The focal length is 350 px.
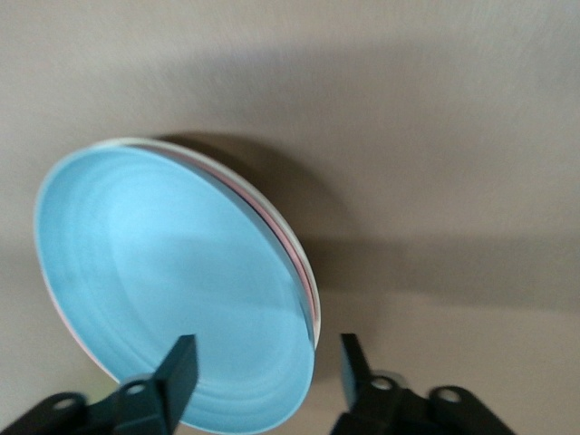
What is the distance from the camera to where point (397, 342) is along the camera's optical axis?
22.4cm

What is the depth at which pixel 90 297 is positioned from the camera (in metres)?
0.23

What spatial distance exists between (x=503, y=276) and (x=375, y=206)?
0.08m

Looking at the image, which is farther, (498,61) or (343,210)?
(343,210)

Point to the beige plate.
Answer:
[121,141]

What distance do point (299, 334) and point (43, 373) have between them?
0.33 meters

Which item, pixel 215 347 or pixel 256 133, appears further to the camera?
pixel 215 347

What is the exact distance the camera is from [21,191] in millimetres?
264

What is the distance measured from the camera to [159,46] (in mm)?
183

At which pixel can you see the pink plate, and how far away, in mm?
(289, 242), 176 mm

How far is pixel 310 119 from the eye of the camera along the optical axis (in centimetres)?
18.0

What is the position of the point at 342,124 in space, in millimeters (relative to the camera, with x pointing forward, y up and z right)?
(177, 48, 25)

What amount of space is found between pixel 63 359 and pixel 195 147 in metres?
0.28

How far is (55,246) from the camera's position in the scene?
0.22m

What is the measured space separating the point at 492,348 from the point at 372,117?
15.2 centimetres

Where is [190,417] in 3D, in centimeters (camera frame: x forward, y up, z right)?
(24.3, -13.9, -7.1)

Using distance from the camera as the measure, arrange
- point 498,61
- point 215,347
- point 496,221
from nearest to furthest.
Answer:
point 498,61, point 496,221, point 215,347

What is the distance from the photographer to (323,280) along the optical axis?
0.22 metres

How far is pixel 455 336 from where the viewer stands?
209 mm
